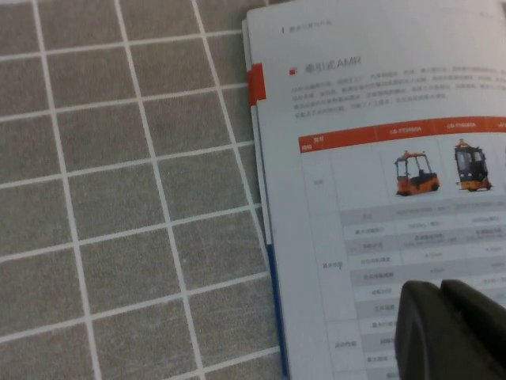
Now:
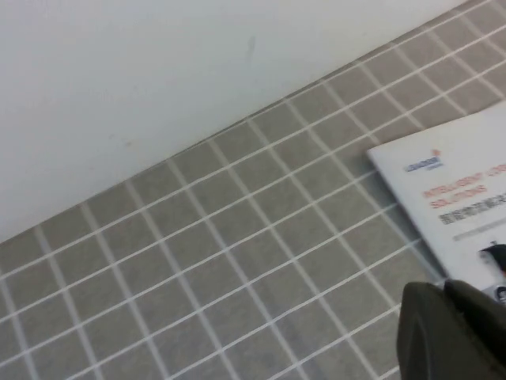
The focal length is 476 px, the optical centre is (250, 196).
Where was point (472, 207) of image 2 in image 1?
out of view
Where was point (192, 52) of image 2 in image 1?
out of view
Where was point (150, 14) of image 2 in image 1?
out of view
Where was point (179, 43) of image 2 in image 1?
out of view
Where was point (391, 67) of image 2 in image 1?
out of view
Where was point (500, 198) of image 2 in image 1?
out of view
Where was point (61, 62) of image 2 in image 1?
out of view
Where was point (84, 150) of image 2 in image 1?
out of view
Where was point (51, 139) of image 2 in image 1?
out of view
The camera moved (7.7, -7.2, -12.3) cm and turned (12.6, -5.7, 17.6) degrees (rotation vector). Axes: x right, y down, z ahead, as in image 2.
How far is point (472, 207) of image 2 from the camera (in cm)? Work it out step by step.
Match in image 1: out of view, so can't triangulate
Depth: about 49.7 cm
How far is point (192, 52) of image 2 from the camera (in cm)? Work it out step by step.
Match in image 1: out of view, so can't triangulate
Depth: about 43.8 cm
